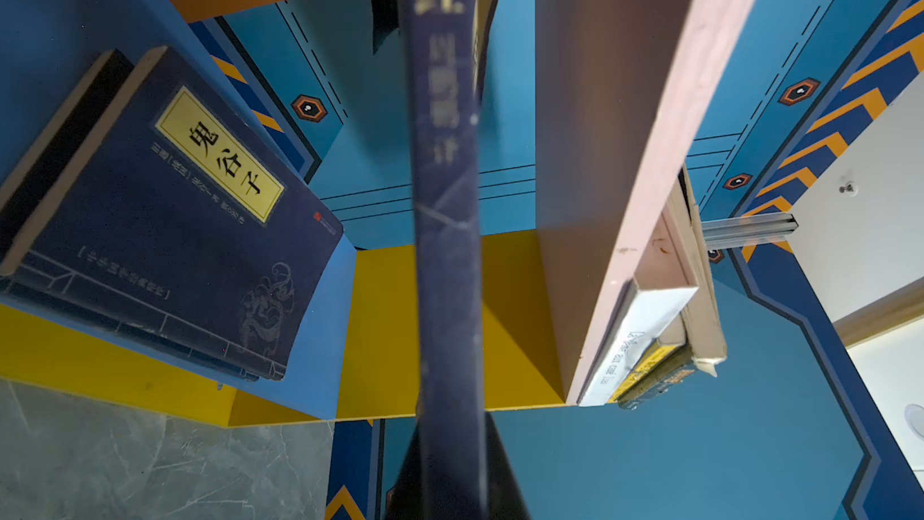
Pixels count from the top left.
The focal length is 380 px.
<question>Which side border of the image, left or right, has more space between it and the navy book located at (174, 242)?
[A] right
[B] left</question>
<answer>A</answer>
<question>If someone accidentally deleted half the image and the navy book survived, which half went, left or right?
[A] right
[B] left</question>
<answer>A</answer>
